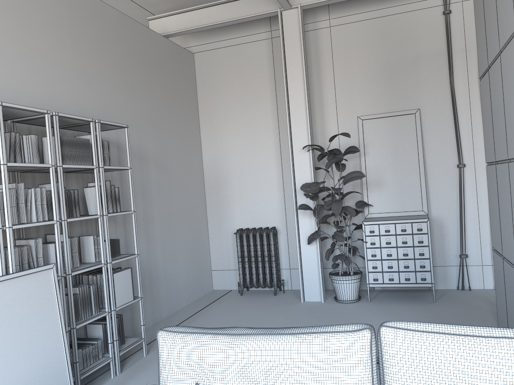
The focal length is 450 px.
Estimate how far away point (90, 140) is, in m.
3.994
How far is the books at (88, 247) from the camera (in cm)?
403.1
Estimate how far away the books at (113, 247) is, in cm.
425.1
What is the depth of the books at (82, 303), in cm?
373.7
